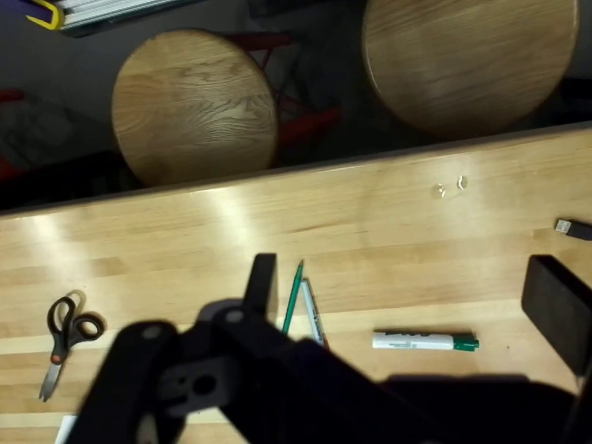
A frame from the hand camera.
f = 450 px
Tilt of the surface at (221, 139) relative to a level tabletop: 1°
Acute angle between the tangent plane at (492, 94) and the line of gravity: 89°
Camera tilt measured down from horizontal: 68°
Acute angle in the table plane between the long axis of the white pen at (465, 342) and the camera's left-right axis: 5°
